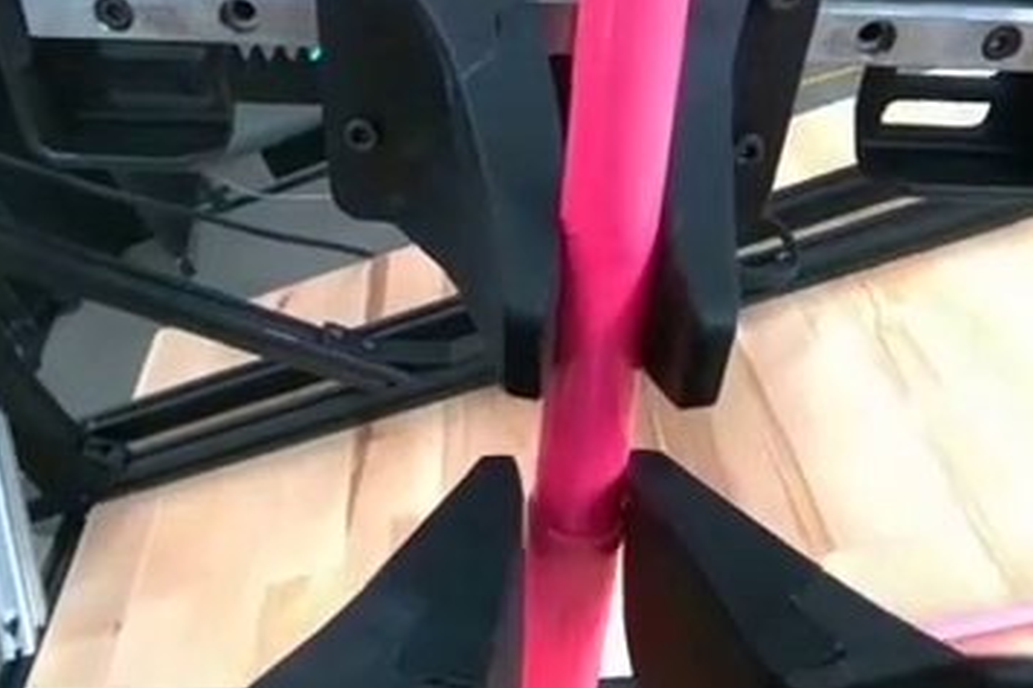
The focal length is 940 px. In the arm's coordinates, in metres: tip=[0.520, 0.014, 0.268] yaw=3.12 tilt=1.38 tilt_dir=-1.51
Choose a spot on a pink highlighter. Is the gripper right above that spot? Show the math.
Pink highlighter: at (593, 413)
Where the gripper would land: (561, 490)
Gap right in the image ≈ 0.008 m
Gap up in the image ≈ -0.006 m, ignoring height (the point only appears above the landing spot because of the viewpoint)
Image right, in the arm's axes = (cos(yaw), sin(yaw)) = (cos(3.12), sin(3.12)) = (-1.000, 0.022)
Image up, in the arm's axes = (-sin(yaw), cos(yaw)) = (-0.022, -1.000)
Move = gap right * image right + gap up * image up = 0.008 * (-1.000, 0.022) + (-0.006) * (-0.022, -1.000) = (-0.008, 0.006) m
New position = tip + move = (0.520, 0.014) + (-0.008, 0.006) = (0.512, 0.020) m
Length of the move = sqrt((-0.008)^2 + 0.006^2) = 0.010 m
Lined up (within 0.02 m)? 0.010 < 0.02, so yes
